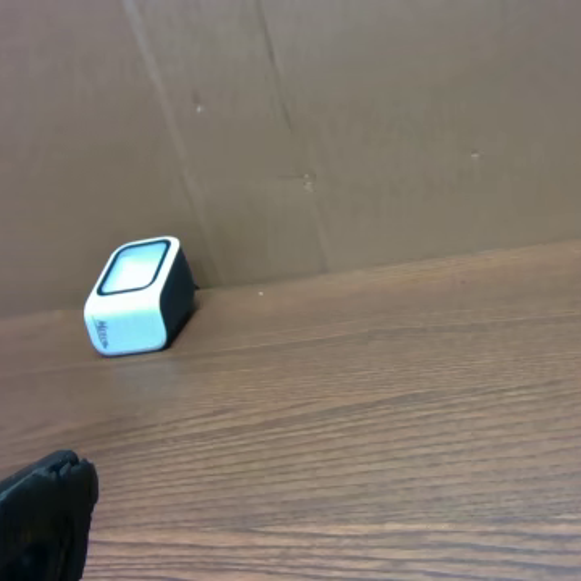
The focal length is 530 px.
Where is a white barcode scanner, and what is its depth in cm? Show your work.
Pixel: (139, 305)
Opposite edges: (85, 305), (195, 287)
Size in pixels = sqrt((195 - 85)^2 + (305 - 287)^2) = 111 px
Real size: about 12.2 cm
Distance from the camera = focal length * real size / size in pixels = 530 * 12.2 / 111 = 58.3 cm
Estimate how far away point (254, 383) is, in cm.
46.9
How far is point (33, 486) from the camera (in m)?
0.079
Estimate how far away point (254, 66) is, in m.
0.565
